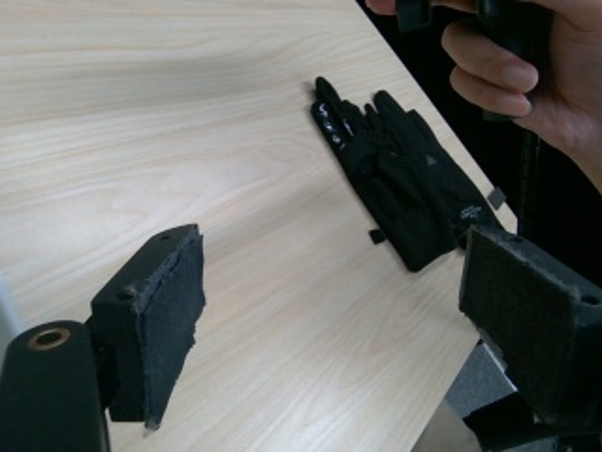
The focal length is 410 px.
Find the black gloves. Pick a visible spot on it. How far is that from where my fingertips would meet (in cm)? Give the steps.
Where the fingertips would meet: at (334, 249), depth ≈ 11.2 cm
Black gloves: at (397, 174), depth ≈ 41.4 cm
Forward = object depth - fingertip depth = 41.4 - 11.2 = 30.2 cm
Right of the fingertips ≈ 9.3 cm
Down from the fingertips ≈ -5.8 cm
Straight-line distance = √(forward² + right² + down²) = √(30.2² + 9.3² + (-5.8)²) = 32.1 cm
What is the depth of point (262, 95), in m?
0.38
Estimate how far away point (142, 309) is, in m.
0.07
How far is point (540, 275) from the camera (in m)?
0.07
